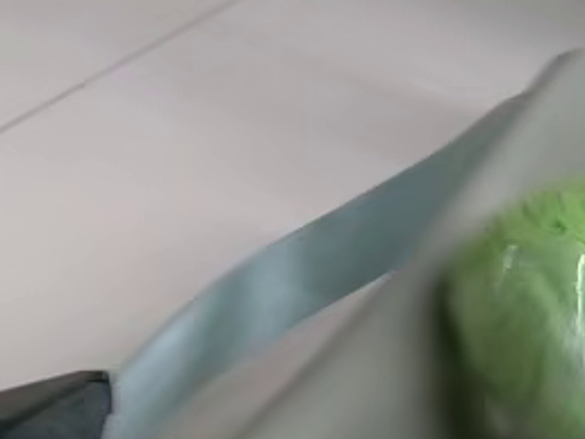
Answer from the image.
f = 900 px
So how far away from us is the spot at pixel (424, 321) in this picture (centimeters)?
11.6
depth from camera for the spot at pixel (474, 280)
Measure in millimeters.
112
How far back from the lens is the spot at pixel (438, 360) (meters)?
0.115
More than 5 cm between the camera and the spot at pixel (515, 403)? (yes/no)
Yes
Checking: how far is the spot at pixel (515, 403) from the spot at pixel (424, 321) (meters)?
0.018
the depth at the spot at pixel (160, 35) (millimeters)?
506
